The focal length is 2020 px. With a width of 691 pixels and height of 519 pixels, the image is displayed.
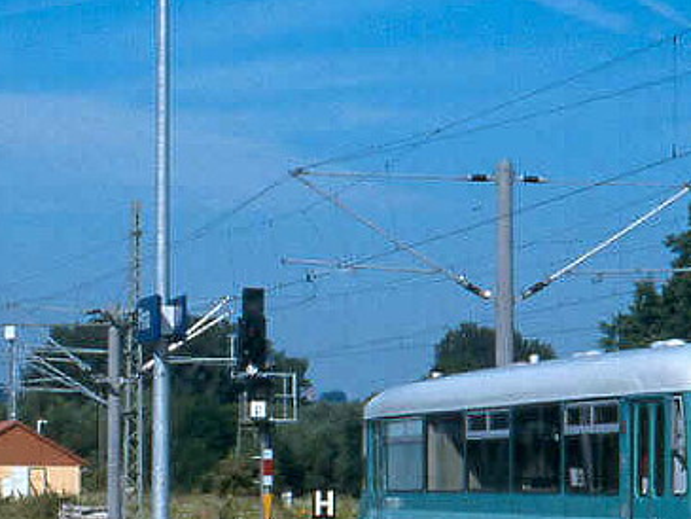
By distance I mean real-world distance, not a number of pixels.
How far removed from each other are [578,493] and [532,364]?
8.05ft

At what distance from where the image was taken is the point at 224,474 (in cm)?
6872

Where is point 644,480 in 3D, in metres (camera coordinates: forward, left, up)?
(18.39, -2.66, -1.97)

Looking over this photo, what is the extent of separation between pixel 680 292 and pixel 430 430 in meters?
51.7

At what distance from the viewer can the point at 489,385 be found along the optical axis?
22.4 m

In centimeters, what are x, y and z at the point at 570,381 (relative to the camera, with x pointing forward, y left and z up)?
(2035, -221, -121)

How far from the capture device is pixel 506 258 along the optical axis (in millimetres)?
30410

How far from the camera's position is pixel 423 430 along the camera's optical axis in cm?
2441

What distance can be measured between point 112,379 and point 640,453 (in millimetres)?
22837

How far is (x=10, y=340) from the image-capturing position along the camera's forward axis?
44766mm

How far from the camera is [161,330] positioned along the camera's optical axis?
17.3m

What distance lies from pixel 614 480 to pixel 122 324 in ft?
76.0

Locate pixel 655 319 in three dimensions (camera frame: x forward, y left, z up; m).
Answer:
(76.43, -11.38, -2.24)

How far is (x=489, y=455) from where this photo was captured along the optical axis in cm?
2213

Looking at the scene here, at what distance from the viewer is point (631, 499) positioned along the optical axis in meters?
18.5

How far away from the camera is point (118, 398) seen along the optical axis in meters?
41.8
